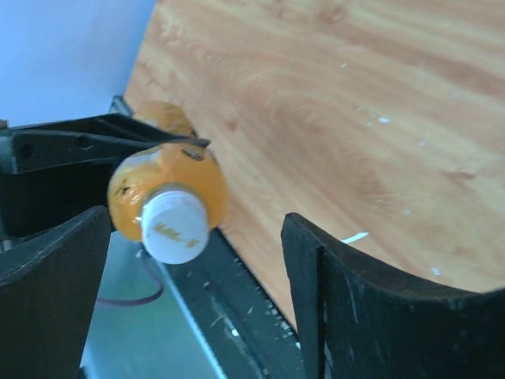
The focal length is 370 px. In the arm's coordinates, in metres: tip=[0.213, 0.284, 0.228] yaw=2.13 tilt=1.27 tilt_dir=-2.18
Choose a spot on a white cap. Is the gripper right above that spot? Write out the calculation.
White cap: pixel (173, 211)
Where the gripper would land: (426, 226)
Gap right in the picture ≈ -0.013 m
Gap up in the picture ≈ 0.002 m
Picture right, in the arm's axes = (cos(yaw), sin(yaw)) = (cos(2.13), sin(2.13)) = (-0.531, 0.848)
Picture up, in the arm's axes = (-sin(yaw), cos(yaw)) = (-0.848, -0.531)
Move = gap right * picture right + gap up * picture up = -0.013 * (-0.531, 0.848) + 0.002 * (-0.848, -0.531) = (0.005, -0.012) m
Target = tip + move = (0.213, 0.284) + (0.005, -0.012) = (0.218, 0.272) m
Distance to move = sqrt(0.005^2 + (-0.012)^2) = 0.013 m
Lined up (within 0.02 m)? 0.013 < 0.02, so yes
